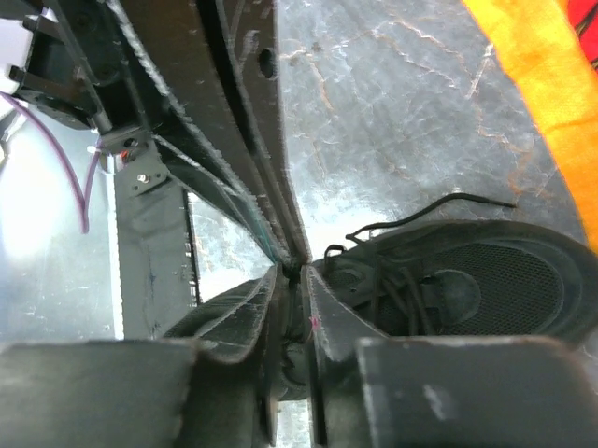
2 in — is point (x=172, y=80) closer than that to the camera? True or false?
False.
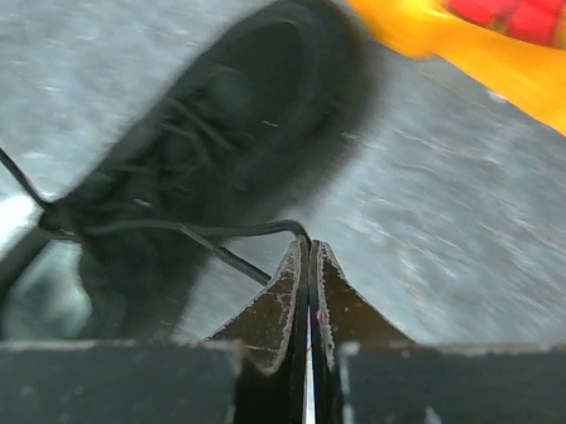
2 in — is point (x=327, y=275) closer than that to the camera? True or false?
False.
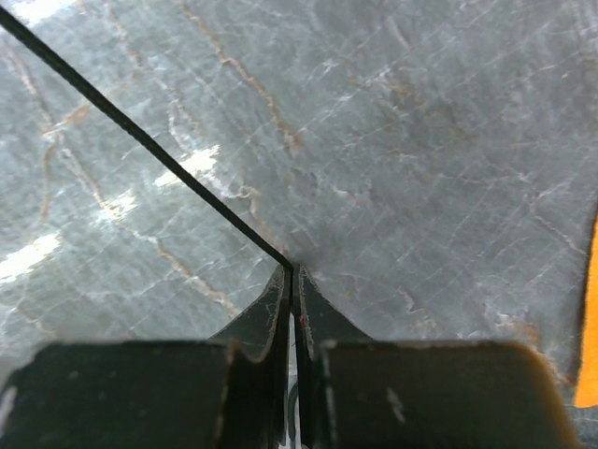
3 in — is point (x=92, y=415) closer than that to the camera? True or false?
True.
